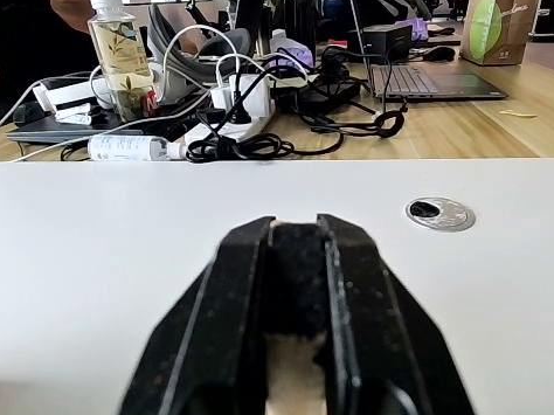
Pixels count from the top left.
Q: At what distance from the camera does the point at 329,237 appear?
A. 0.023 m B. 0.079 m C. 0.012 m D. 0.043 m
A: B
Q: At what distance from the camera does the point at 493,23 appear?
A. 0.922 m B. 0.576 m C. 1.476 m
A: A
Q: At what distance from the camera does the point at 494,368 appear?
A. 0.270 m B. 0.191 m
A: B
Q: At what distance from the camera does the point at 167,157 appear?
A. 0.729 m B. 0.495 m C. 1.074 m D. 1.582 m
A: B
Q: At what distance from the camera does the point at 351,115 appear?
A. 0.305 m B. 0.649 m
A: B
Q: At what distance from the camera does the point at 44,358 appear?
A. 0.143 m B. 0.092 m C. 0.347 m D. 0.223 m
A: D
